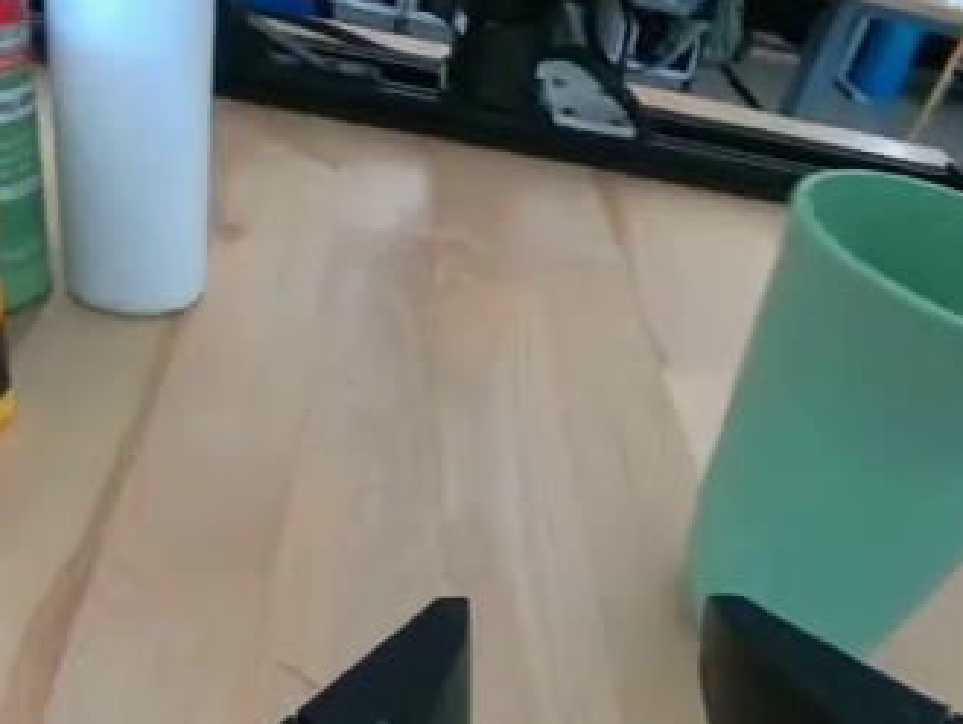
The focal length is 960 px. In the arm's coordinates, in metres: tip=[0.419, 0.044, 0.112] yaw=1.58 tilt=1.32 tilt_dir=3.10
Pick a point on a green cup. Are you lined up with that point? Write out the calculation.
Green cup: at (932, 378)
Going straight down, the gripper lands: below the image
Offset right in the image ~ 0.084 m
Offset up in the image ~ 0.095 m
Image right, in the arm's axes = (cos(yaw), sin(yaw)) = (cos(1.58), sin(1.58)) = (-0.009, 1.000)
Image up, in the arm's axes = (-sin(yaw), cos(yaw)) = (-1.000, -0.009)
Move = offset right * image right + offset up * image up = 0.084 * (-0.009, 1.000) + 0.095 * (-1.000, -0.009) = (-0.096, 0.083) m
New position = tip + move = (0.419, 0.044) + (-0.096, 0.083) = (0.323, 0.127) m
Distance to move = sqrt((-0.096)**2 + 0.083**2) = 0.127 m
Lined up (within 0.02 m)? 0.127 >= 0.02, so no
